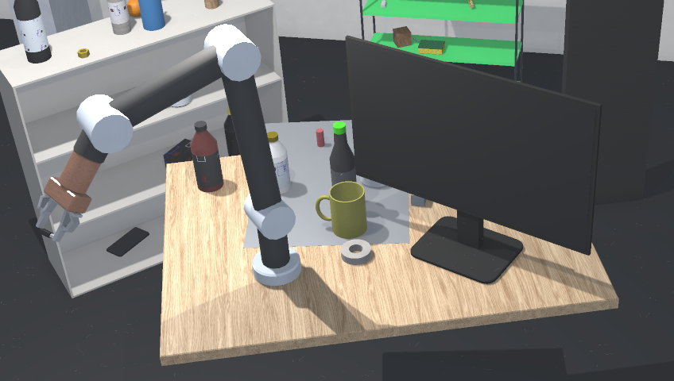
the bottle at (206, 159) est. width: 0.07 m
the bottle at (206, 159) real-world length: 0.19 m
